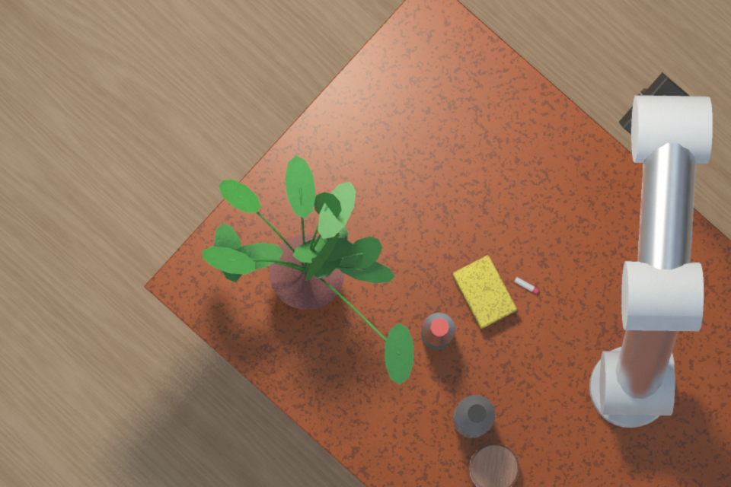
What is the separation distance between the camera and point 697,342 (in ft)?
15.068

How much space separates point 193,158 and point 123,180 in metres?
0.144

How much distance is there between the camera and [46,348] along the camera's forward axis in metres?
5.201

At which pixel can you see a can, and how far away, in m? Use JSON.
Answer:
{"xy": [494, 466], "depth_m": 4.532}

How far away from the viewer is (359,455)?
4.568m

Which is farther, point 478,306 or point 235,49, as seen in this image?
point 235,49

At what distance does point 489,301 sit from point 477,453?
0.853 feet

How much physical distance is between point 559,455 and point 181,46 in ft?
4.065

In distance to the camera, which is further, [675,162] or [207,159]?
[207,159]

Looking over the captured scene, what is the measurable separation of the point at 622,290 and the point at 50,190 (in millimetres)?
1492

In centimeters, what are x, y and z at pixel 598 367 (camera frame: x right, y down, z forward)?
(39.7, 21.2, 455.2)

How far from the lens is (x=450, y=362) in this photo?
4.586 metres

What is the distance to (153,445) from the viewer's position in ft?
16.997

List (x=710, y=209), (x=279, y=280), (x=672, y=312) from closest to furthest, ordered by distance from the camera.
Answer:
(x=672, y=312) → (x=279, y=280) → (x=710, y=209)

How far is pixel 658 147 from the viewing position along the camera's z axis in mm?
4137

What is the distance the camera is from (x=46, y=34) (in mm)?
5270

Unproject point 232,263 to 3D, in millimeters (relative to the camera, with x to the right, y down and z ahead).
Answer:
(-211, 32, 4247)

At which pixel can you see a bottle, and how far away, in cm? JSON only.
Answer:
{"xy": [438, 331], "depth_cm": 444.7}

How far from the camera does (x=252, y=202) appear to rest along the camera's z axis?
4.213 m
